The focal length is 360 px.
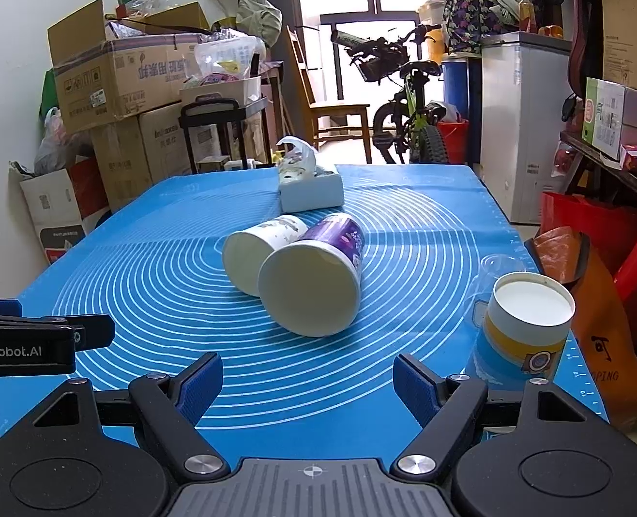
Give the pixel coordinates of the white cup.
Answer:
(261, 251)

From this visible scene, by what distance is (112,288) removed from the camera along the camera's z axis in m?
0.389

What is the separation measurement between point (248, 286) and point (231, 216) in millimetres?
227

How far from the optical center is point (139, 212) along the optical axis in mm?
610

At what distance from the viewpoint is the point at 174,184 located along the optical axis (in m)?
0.737

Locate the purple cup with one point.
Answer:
[319,280]

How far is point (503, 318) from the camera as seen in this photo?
170mm

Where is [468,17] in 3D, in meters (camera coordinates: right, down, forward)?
(0.838, -1.361, 1.560)

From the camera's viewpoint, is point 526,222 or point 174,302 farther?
point 526,222

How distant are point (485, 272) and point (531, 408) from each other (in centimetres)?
22.1

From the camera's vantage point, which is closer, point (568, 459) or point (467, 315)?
point (568, 459)

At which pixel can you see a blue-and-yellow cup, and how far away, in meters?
(522, 338), 0.162 meters

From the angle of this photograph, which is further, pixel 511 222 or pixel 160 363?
pixel 511 222

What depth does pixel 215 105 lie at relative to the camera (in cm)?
90.7

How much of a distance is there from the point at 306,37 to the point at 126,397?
2617 mm

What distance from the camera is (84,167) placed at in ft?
3.230

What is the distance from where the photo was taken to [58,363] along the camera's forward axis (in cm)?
10.9

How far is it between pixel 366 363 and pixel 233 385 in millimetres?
101

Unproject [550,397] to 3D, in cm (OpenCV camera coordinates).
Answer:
(6.0, 3.5, 7.4)

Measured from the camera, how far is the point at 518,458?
51 mm
